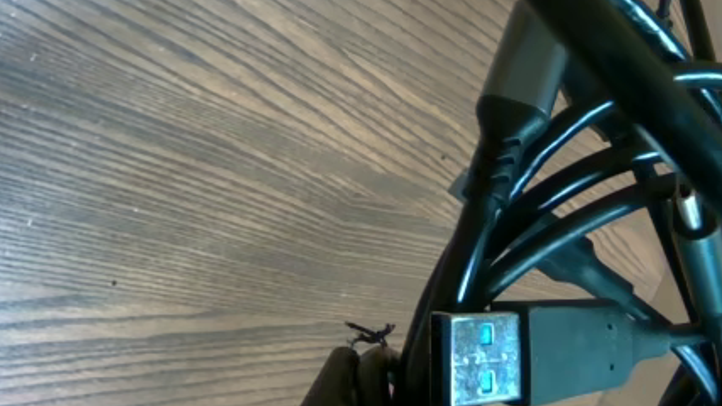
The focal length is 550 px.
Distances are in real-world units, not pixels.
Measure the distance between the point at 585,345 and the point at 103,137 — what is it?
0.222 m

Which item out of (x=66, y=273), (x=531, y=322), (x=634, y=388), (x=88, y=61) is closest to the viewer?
(x=531, y=322)

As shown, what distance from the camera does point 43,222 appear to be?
0.246 metres

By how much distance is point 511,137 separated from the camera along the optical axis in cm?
9.8

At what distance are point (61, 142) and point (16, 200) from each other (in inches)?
1.16

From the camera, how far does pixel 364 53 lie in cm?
31.2

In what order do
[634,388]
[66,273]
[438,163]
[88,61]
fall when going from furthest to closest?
[634,388]
[438,163]
[66,273]
[88,61]

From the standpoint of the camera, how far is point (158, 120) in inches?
10.19

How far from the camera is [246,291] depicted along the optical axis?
1.076 ft

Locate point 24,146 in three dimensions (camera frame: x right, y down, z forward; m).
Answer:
(-0.135, -0.023, 0.231)

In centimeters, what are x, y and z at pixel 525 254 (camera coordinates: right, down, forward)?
(2.9, 0.9, 9.5)

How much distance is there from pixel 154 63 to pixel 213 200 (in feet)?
0.250

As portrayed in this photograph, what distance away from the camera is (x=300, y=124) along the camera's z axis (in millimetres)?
306

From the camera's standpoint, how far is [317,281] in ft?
1.180

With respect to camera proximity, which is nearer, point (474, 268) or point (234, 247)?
point (474, 268)

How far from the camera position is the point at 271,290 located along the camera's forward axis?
339mm

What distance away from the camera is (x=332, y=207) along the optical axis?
1.126 ft

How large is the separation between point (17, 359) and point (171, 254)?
79mm

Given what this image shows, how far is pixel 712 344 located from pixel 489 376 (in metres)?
0.068

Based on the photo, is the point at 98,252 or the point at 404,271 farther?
the point at 404,271

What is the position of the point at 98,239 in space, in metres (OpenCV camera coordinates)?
(-0.120, 0.016, 0.264)

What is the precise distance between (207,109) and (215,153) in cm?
2.3

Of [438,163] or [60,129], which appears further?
[438,163]
